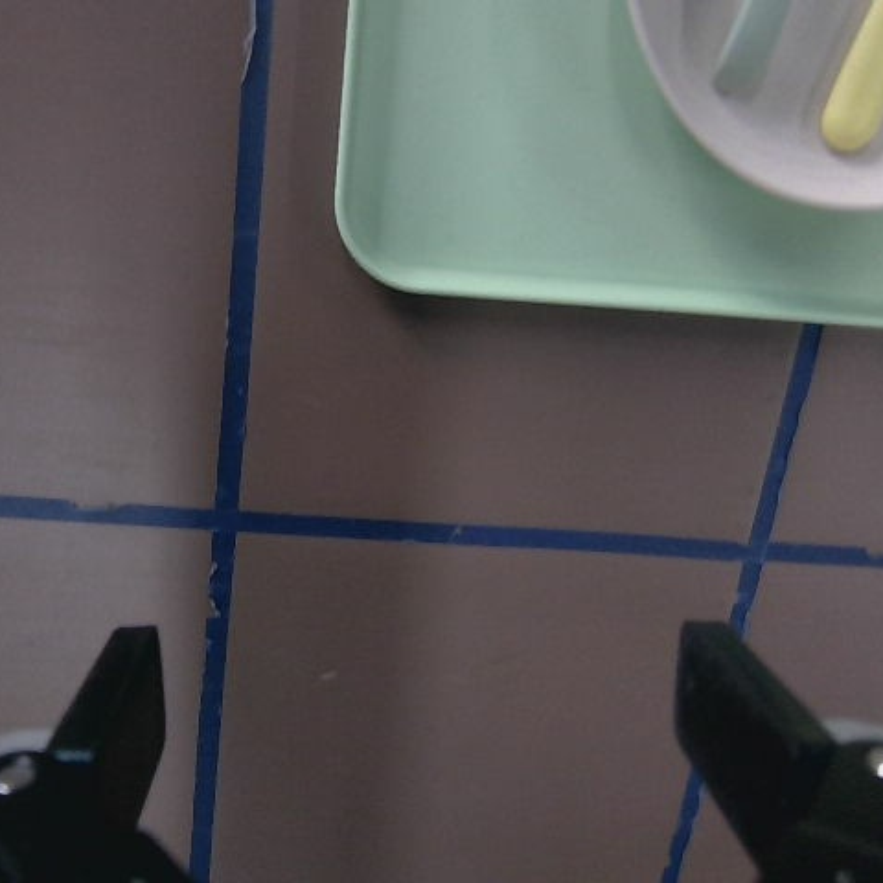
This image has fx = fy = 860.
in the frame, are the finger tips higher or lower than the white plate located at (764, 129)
lower
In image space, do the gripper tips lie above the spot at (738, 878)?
yes
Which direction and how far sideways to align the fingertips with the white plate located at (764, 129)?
0.15 m right
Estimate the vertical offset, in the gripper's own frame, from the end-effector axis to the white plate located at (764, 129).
0.12 m up
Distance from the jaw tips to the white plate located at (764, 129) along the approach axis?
0.22 m
